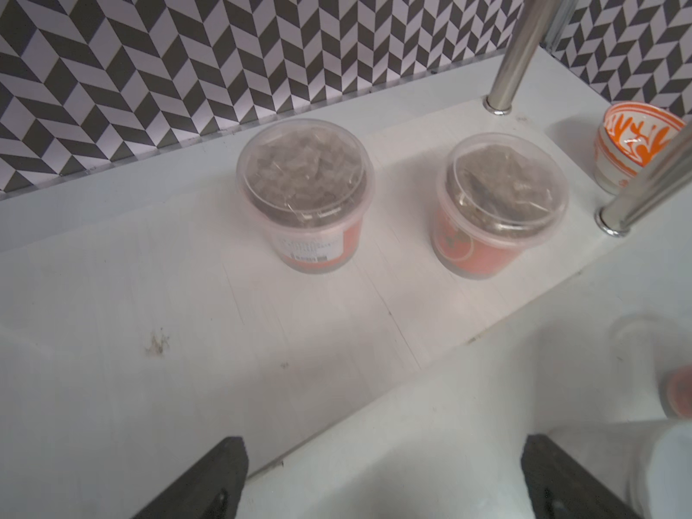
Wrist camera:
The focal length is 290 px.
Question: Checking: how far is pixel (310, 420) from my camera right now? [cm]
Answer: Roughly 16.4 cm from the viewpoint.

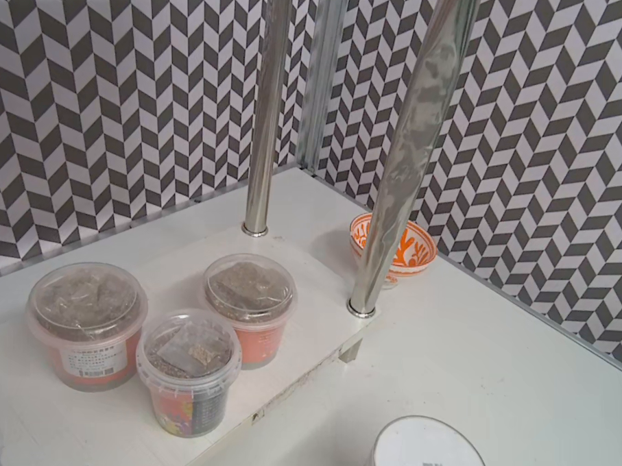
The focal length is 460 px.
Question: Checking: how far is pixel (265, 114) from my camera right now? [cm]
Answer: Roughly 48.7 cm from the viewpoint.

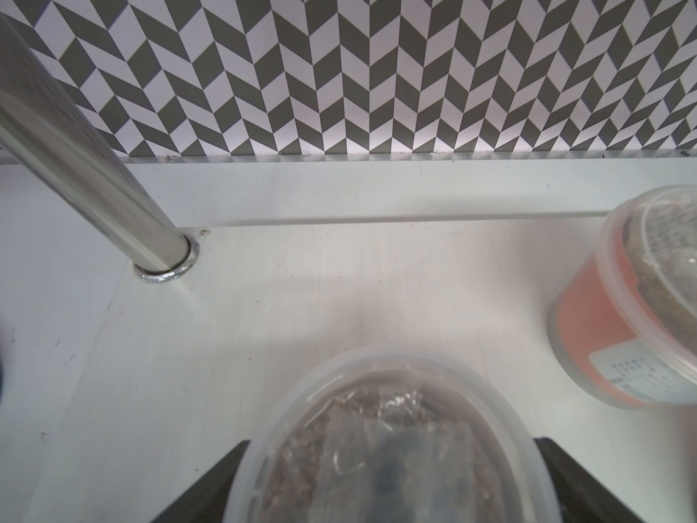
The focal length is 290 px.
Question: Checking: how far is pixel (217, 74) from my camera right now? [cm]
Answer: Roughly 27.3 cm from the viewpoint.

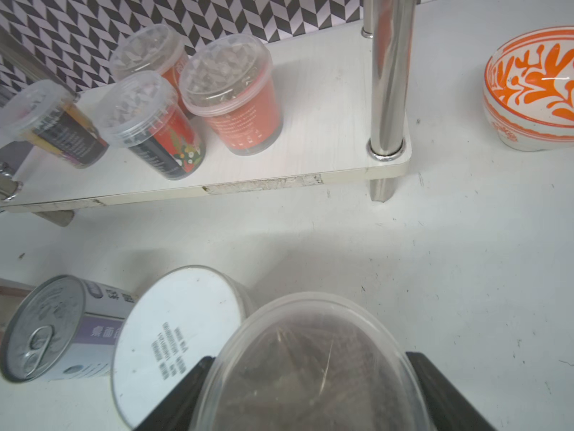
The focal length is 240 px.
Question: Checking: how far is pixel (481, 127) from my camera right now? [cm]
Answer: Roughly 25.6 cm from the viewpoint.

